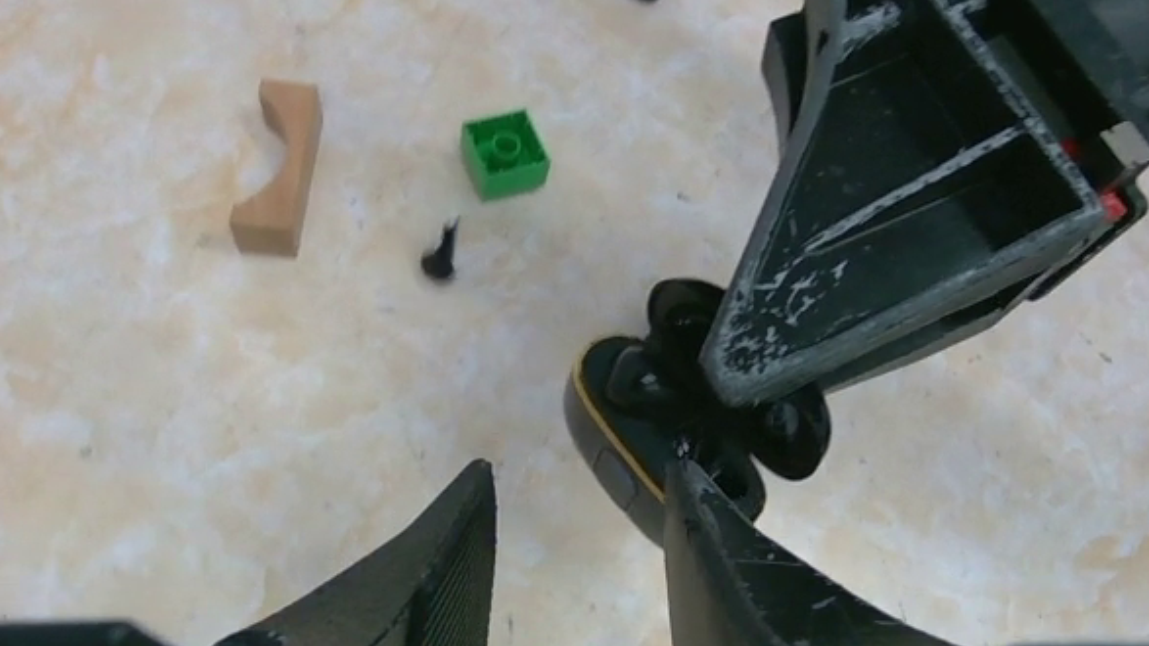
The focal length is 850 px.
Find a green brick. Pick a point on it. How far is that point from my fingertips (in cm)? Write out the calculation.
Where the fingertips would meet: at (581, 482), depth ~ 14.9 cm
Green brick: at (507, 161), depth ~ 38.8 cm
Ahead = object depth - fingertip depth = 38.8 - 14.9 = 23.9 cm
Right of the fingertips ~ -3.4 cm
Down from the fingertips ~ -11.6 cm
Distance = sqrt(ahead**2 + right**2 + down**2) = sqrt(23.9**2 + (-3.4)**2 + (-11.6)**2) = 26.8 cm
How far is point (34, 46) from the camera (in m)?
0.386
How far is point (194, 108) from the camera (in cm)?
39.0
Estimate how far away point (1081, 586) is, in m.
0.384
